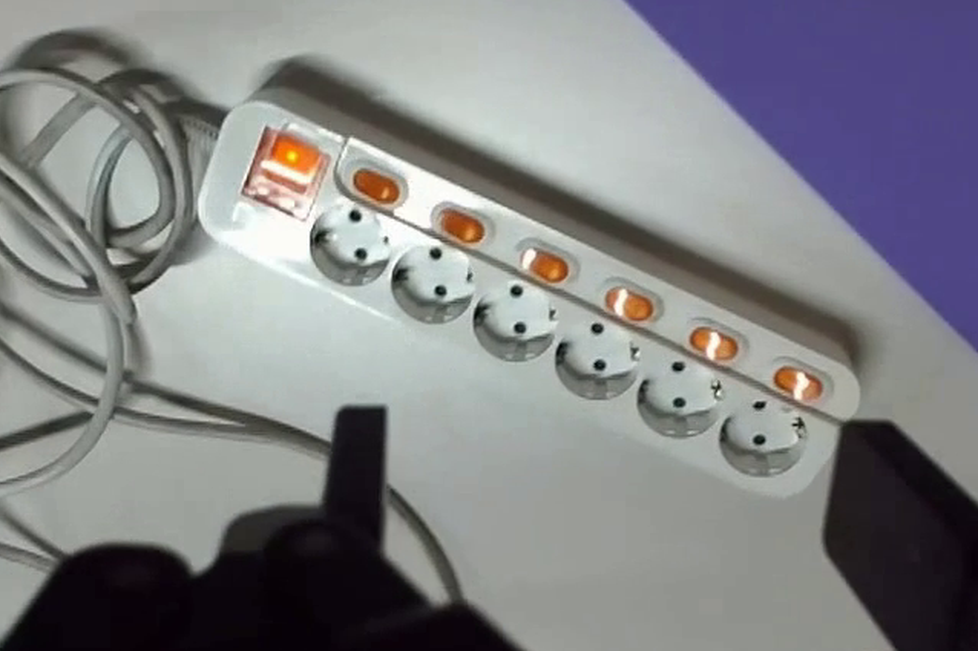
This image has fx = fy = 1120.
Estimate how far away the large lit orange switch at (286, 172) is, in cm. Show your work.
True span ≈ 3.5 cm
Edge pixels: (272, 208), (301, 137)
Span in the image = √((301 − 272)² + (208 − 137)²) = 77 px
Depth = focal length × true span / span in the image = 1120 × 3.5 / 77 = 50.9 cm
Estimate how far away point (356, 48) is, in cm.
52.0
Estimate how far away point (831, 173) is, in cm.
50.3
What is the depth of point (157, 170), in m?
0.543
